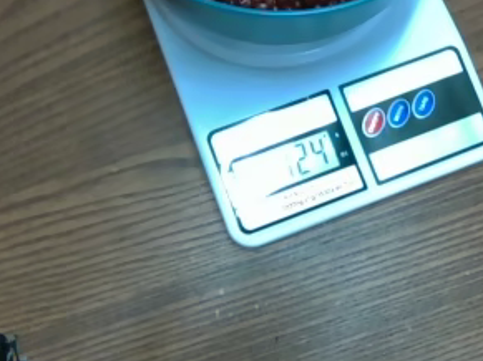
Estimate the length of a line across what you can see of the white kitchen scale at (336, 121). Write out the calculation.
Actual size ≈ 15.1 cm
Opposite edges: (187, 117), (452, 19)
Apparent size = √((452 - 187)² + (117 - 19)²) = 283 px
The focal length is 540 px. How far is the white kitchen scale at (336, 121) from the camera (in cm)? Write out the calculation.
Distance from the camera = focal length × actual size / apparent size = 540 × 15.1 / 283 = 28.8 cm
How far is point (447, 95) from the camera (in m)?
0.28
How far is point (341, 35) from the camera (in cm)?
26.6
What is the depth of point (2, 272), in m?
0.28
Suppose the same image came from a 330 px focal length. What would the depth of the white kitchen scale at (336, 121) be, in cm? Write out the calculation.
Distance from the camera = focal length × actual size / apparent size = 330 × 15.1 / 283 = 17.6 cm
